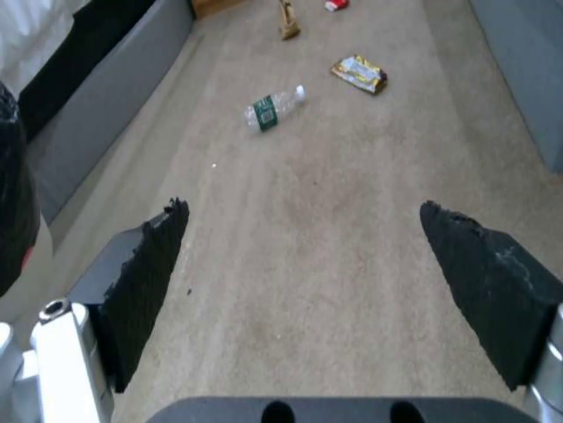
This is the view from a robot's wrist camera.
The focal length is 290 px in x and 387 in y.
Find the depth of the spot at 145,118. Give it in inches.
45 inches

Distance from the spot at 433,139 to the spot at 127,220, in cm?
80 centimetres

